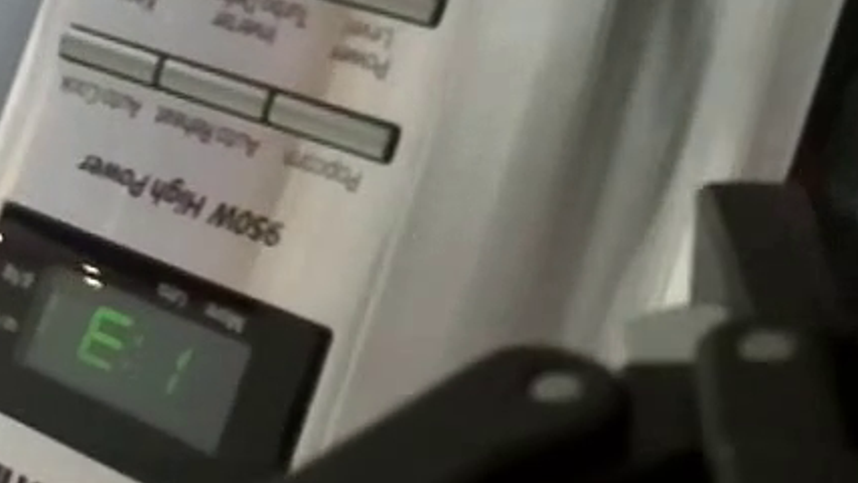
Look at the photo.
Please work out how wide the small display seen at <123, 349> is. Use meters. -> 0.018 m
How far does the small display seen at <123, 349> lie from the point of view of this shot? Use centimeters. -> 23.2 cm
